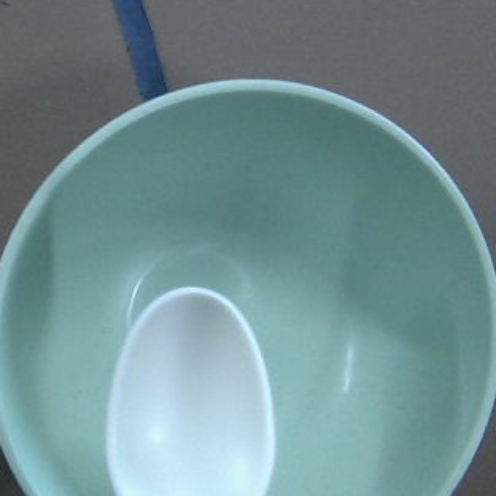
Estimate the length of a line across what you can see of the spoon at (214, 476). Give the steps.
Real span ≈ 3.2 cm
Opposite edges: (110, 476), (271, 476)
Span in the image = 271 - 110 = 161 px
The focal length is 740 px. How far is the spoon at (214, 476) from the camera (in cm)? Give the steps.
Depth = focal length · real span / span in the image = 740 · 3.2 / 161 = 14.7 cm
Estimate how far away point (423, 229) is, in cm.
20.6
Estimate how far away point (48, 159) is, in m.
0.23
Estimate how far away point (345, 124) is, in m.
0.20
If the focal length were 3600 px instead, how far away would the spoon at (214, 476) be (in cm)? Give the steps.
Depth = focal length · real span / span in the image = 3600 · 3.2 / 161 = 71.6 cm
